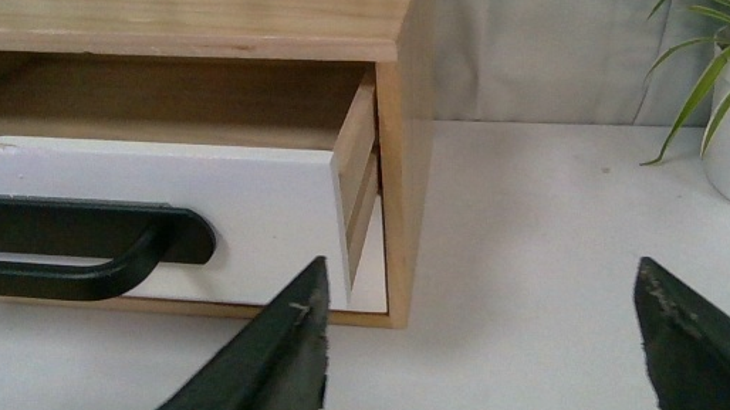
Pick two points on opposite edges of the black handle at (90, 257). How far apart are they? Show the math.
Physical size ≈ 3.8 cm
Endpoints: (88, 300), (93, 203)
Size in the image = √((93 − 88)² + (300 − 203)²) = 97 px
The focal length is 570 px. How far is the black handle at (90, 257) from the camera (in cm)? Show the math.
Distance from the camera = focal length × physical size / size in the image = 570 × 3.8 / 97 = 22.3 cm
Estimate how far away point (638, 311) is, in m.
0.094
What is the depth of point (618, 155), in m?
0.577
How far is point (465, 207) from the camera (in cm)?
50.6
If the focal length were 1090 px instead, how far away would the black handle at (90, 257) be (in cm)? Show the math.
Distance from the camera = focal length × physical size / size in the image = 1090 × 3.8 / 97 = 42.7 cm
